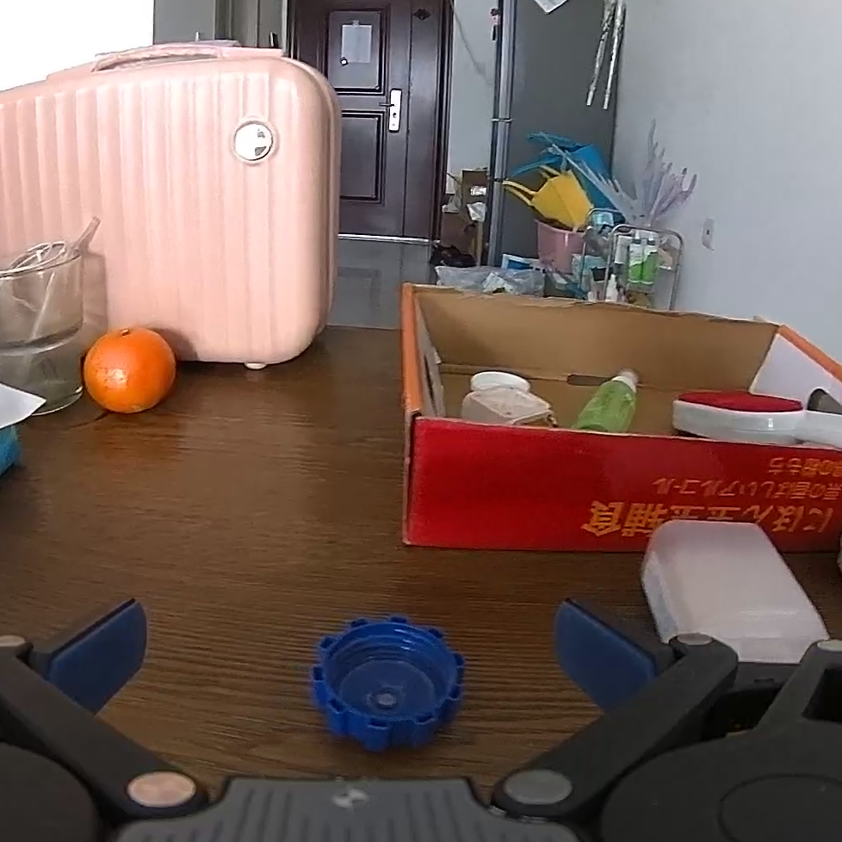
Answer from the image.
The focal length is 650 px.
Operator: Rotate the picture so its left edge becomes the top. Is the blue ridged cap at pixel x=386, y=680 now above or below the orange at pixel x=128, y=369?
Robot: below
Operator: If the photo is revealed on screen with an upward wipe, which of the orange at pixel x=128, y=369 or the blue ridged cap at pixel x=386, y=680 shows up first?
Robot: the blue ridged cap
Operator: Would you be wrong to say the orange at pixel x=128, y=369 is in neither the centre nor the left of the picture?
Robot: yes
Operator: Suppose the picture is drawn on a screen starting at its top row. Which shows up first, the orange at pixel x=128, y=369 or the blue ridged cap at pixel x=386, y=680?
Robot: the orange
